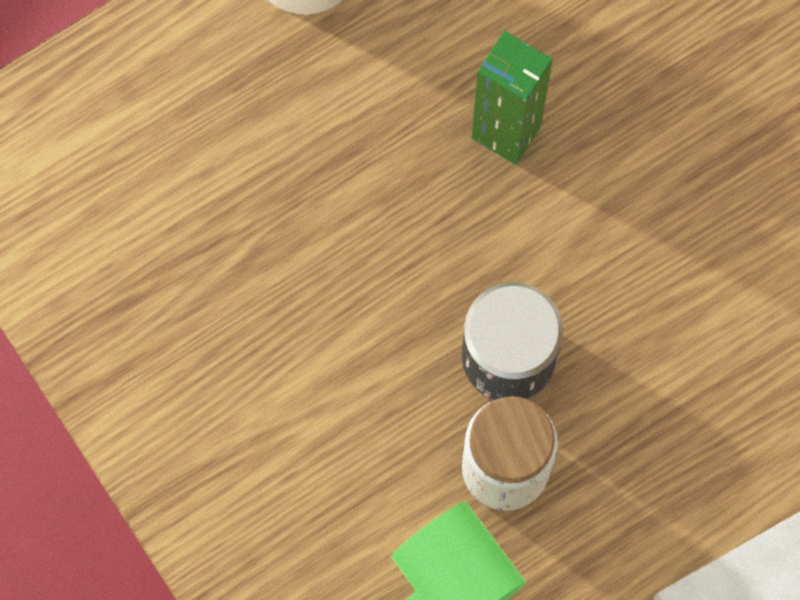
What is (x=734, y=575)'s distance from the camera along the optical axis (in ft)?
7.627

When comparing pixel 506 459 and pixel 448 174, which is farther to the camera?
pixel 448 174

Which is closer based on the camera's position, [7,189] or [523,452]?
[523,452]

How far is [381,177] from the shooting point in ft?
7.948

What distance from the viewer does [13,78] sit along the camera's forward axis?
8.002 feet

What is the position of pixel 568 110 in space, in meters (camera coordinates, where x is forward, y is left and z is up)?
(2.434, -0.134, 0.151)

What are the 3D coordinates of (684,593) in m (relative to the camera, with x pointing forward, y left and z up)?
(2.322, -0.216, -0.222)

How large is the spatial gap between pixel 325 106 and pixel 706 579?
481 millimetres

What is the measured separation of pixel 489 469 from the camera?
87.75 inches

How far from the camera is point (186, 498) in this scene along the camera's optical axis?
7.776 ft

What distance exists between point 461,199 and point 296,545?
303mm

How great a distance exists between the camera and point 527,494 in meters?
2.299

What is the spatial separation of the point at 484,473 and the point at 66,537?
931 millimetres

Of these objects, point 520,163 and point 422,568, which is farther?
point 520,163

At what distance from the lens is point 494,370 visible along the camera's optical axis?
2.280 meters

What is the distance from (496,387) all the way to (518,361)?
2.11 inches

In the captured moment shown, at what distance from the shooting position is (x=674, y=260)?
94.83 inches

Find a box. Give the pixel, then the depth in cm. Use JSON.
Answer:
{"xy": [510, 97], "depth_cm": 225.3}
